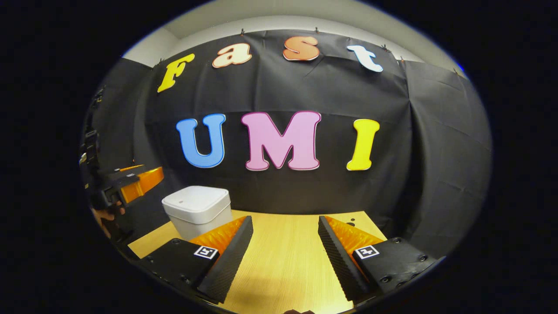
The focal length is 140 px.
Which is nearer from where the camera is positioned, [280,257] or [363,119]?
[280,257]

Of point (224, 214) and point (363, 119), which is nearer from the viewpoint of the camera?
point (224, 214)

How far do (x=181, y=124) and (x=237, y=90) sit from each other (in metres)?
0.396

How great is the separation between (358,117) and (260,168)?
0.600 meters

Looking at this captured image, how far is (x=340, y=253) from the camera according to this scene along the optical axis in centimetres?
6.8

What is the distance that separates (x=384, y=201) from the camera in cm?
73.5

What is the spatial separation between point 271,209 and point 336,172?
451mm

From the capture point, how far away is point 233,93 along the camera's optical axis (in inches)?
24.24

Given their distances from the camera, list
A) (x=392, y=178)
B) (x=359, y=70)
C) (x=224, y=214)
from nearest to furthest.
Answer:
(x=224, y=214), (x=359, y=70), (x=392, y=178)

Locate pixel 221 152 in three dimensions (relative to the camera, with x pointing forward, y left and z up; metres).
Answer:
(0.691, 0.317, 0.051)

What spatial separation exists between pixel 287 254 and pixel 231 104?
0.834 meters

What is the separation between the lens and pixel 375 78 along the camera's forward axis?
0.556m

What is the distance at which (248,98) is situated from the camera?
623mm

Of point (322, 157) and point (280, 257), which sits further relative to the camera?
point (322, 157)

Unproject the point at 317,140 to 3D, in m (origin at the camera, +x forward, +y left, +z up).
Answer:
(0.652, -0.177, 0.111)

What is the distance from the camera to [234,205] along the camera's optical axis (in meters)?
0.795

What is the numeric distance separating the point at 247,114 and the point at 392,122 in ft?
2.720

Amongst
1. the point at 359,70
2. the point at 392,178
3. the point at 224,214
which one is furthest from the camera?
the point at 392,178

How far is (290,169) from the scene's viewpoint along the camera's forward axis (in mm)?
699

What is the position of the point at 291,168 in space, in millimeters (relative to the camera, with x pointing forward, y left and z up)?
(696, -54, -44)

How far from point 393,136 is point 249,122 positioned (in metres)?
0.839

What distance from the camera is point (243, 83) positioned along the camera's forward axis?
604mm

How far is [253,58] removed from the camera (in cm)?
56.6
